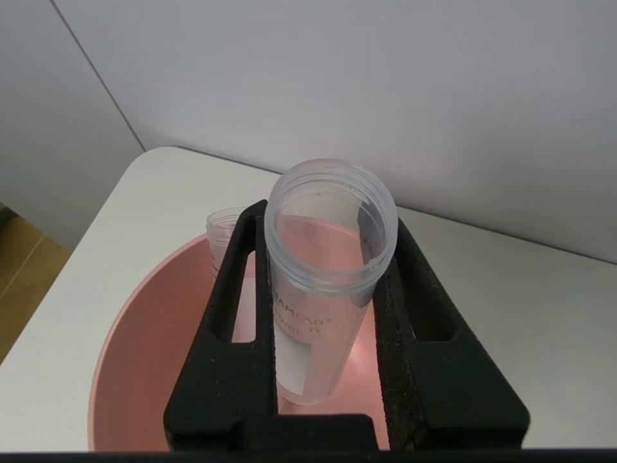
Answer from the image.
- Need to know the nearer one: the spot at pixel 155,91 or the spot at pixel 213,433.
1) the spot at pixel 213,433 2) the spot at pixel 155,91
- 1)
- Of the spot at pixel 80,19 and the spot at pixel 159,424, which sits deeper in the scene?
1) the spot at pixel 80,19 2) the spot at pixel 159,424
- 1)
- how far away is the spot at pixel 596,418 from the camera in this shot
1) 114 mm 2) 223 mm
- 2)
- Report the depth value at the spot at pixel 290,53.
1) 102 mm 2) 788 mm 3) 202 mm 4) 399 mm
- 3)
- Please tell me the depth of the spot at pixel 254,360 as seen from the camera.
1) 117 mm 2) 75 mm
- 2)
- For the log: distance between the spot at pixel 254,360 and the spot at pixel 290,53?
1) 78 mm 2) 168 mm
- 2)
